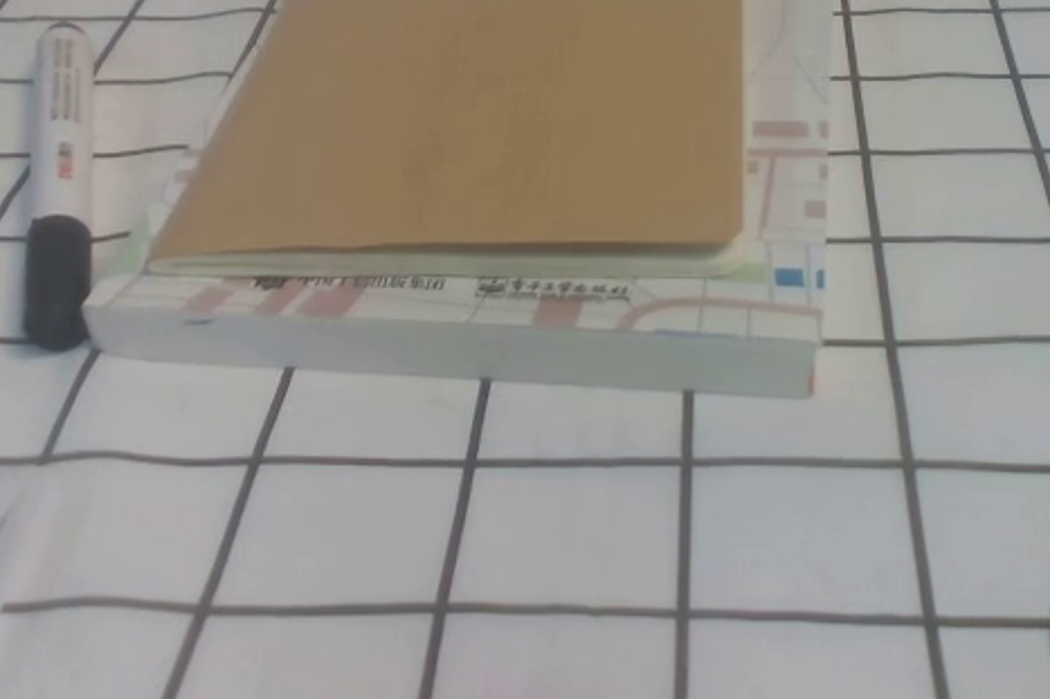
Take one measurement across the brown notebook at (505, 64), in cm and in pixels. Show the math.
Physical span ≈ 13.9 cm
Edges: (255, 64), (740, 64)
Span in the image = 740 − 255 = 485 px
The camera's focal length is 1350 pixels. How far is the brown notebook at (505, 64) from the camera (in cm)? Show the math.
Depth = focal length × physical span / span in the image = 1350 × 13.9 / 485 = 38.7 cm
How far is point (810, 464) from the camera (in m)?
0.298
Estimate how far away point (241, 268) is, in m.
0.327
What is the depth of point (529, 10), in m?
0.398
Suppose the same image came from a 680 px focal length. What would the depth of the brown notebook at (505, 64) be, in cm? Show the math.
Depth = focal length × physical span / span in the image = 680 × 13.9 / 485 = 19.5 cm
